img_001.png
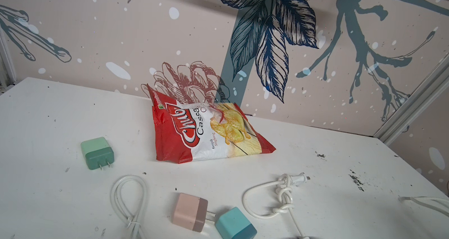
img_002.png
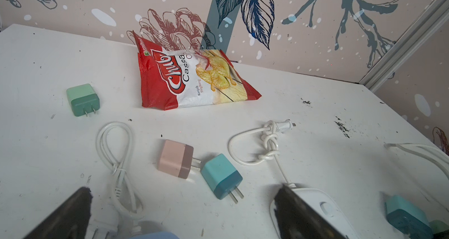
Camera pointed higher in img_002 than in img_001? No.
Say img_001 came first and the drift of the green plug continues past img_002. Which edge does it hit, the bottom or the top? The top.
